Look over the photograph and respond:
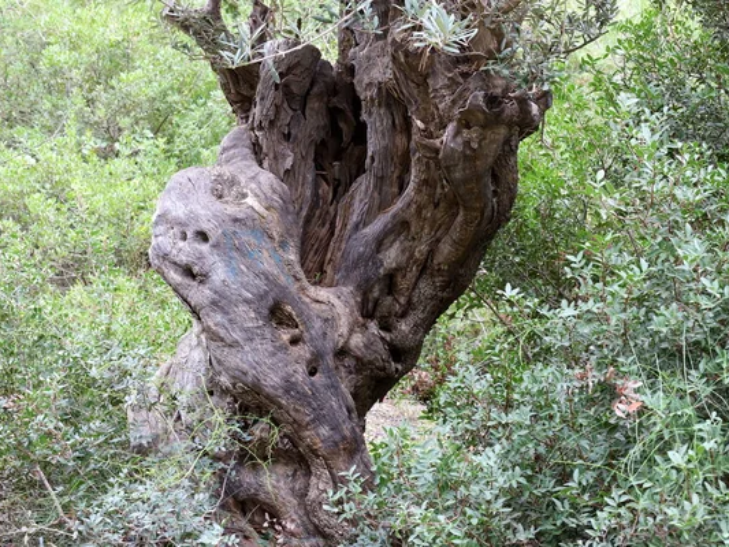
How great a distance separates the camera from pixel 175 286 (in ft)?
12.8

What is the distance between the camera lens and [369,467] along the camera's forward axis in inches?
160

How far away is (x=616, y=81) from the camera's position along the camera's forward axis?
17.0 ft

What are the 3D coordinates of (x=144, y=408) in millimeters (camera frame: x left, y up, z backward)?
(938, -574, -4096)

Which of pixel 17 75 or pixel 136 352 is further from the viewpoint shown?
pixel 17 75

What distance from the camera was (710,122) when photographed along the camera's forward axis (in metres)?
4.73

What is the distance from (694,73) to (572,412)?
2.34 metres

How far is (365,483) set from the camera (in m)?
3.93

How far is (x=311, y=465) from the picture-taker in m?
3.98

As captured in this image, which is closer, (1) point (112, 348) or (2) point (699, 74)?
(1) point (112, 348)

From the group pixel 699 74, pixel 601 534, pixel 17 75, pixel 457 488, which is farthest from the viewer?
pixel 17 75

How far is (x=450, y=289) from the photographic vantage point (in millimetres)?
4436

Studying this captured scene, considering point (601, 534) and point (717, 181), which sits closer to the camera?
point (601, 534)

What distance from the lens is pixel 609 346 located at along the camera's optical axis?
11.1 feet

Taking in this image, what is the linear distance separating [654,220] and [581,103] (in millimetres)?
1764

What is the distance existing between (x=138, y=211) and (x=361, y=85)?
4053 millimetres

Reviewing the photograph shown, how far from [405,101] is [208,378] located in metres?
1.44

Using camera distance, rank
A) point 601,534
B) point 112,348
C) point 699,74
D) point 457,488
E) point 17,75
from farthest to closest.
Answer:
point 17,75 > point 699,74 > point 112,348 > point 457,488 > point 601,534

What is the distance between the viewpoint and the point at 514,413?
11.4ft

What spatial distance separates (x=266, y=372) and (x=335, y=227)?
1.05 meters

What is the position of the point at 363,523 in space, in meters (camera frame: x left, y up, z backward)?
(0.01, -0.94, -3.63)

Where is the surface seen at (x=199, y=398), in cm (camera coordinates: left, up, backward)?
(71, -54, -414)

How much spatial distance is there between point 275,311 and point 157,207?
70cm
